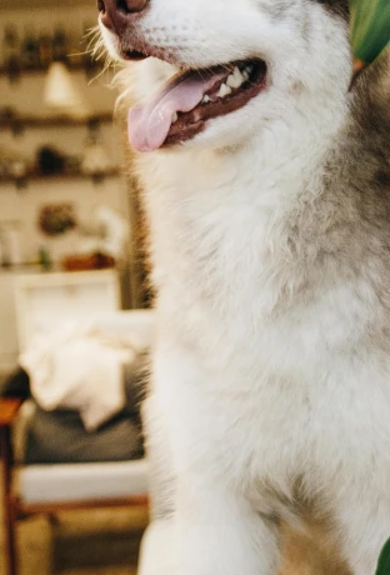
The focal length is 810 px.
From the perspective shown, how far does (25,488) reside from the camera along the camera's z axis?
118 inches

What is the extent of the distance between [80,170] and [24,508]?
5.01 metres

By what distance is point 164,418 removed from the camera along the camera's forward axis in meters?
1.10

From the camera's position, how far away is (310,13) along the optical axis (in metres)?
0.97

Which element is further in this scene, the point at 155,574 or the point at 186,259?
the point at 155,574

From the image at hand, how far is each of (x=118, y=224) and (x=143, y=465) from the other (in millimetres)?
4137

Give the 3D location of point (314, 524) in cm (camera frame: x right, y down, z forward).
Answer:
(16, 31, 105)

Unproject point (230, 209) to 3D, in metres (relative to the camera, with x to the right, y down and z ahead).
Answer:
(0.04, -0.10, 1.00)

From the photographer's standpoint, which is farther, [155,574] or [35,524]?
[35,524]

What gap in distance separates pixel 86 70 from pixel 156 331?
682cm

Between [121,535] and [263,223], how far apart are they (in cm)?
285

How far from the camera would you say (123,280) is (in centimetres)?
709

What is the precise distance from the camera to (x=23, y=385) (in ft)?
10.6

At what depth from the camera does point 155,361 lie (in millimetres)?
1115

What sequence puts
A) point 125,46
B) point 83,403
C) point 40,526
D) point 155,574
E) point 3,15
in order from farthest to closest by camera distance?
point 3,15 → point 40,526 → point 83,403 → point 155,574 → point 125,46

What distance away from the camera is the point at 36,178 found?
766 centimetres

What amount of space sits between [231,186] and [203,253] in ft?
0.30

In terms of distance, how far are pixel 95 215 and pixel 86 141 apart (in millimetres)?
714

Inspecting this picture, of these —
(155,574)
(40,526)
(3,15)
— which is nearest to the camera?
(155,574)

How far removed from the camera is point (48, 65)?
751 cm

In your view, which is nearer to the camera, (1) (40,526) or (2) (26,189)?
(1) (40,526)

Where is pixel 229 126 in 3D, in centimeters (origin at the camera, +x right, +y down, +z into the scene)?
(4, -19, 95)

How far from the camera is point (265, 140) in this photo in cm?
98
